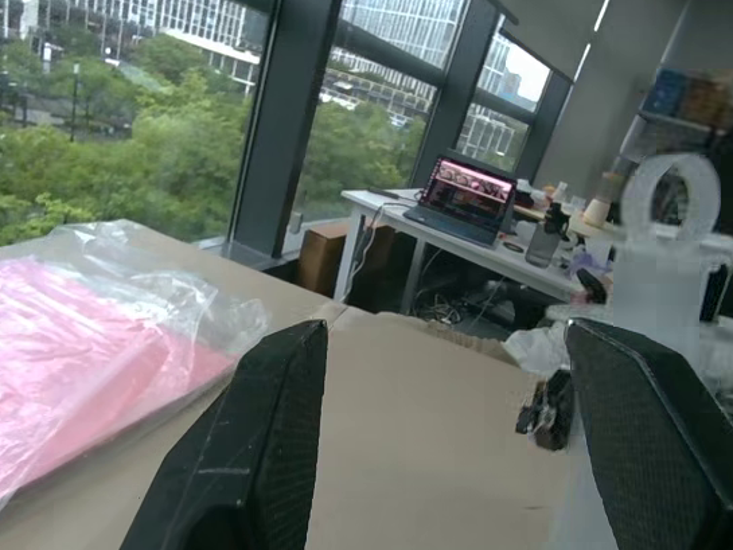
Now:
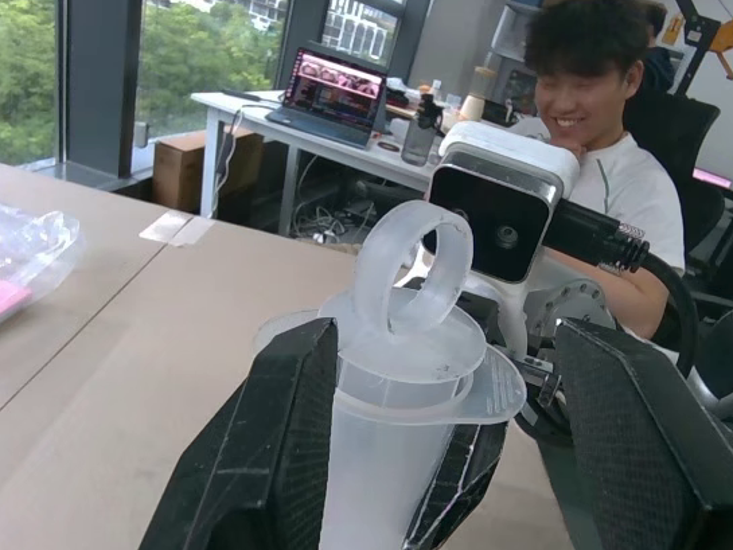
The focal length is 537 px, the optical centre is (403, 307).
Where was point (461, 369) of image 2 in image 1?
hidden
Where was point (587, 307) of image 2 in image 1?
hidden
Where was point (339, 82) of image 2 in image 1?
[472, 186]
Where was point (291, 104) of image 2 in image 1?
[426, 203]
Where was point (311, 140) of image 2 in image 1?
[441, 237]
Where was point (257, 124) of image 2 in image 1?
[395, 220]
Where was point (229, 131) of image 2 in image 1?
[370, 224]
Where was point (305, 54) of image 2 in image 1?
[444, 161]
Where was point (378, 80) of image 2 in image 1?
[508, 186]
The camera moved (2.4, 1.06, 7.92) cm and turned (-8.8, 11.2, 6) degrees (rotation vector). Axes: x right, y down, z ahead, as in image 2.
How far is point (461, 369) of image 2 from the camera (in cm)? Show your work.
Same point in image 1: hidden, so can't triangulate
Depth by eye: about 13.6 cm
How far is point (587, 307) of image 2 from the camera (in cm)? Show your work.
Same point in image 1: hidden, so can't triangulate
Depth by eye: about 26.5 cm
